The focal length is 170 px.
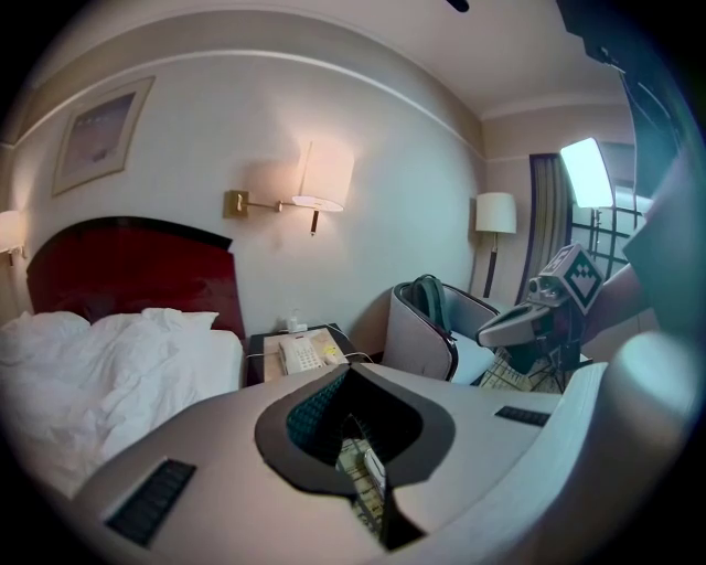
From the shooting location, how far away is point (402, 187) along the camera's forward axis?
106.7cm

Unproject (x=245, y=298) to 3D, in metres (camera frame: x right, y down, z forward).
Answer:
(-0.552, 0.102, 0.790)

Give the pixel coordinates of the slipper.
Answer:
(373, 469)

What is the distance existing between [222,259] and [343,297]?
0.71 meters

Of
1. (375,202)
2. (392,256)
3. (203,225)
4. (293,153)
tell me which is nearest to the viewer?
(203,225)

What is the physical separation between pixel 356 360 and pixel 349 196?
877 mm

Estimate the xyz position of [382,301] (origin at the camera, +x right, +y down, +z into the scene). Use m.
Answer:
(0.233, 0.169, 1.222)

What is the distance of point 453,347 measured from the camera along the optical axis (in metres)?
0.66

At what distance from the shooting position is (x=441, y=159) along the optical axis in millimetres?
1194

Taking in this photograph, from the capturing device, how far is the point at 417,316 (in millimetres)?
848

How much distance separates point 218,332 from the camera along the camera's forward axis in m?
0.67

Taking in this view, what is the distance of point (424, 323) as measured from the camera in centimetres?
80.1

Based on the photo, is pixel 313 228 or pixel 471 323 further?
pixel 471 323

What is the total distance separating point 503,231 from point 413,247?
1003 millimetres

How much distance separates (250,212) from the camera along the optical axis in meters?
0.71

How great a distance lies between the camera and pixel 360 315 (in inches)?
45.62

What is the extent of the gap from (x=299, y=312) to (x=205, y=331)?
1.644ft
